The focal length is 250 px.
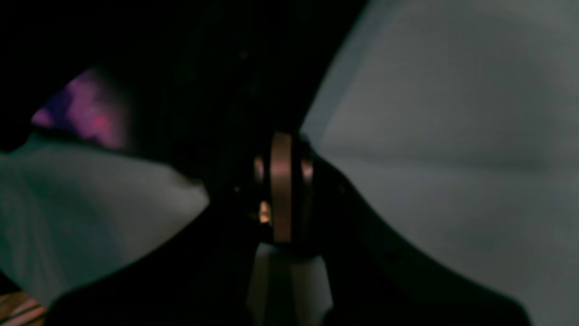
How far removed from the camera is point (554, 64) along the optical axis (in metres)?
0.09

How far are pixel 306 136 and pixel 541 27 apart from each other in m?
0.10

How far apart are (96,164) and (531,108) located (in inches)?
9.81

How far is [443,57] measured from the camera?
98mm

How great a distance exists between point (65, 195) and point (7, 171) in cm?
8.3

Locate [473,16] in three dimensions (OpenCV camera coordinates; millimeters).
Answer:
(70, -56, 93)

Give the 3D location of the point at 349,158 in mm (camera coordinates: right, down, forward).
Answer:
(28, -2, 116)

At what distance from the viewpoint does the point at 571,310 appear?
91mm

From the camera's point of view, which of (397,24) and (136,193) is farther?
(136,193)

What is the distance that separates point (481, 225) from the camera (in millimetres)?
99

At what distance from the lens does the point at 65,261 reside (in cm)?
20.4

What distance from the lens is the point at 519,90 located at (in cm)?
9.0

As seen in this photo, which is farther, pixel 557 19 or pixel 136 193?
pixel 136 193

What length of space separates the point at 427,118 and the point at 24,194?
12.50 inches

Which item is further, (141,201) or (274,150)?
(141,201)

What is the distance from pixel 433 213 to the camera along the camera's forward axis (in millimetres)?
105

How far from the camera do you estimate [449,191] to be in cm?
10.2

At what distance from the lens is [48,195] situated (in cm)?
20.5

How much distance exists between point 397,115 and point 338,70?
34 mm

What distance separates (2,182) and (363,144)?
1.062 feet

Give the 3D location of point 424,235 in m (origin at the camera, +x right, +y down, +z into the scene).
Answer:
(0.058, 0.031, 0.107)
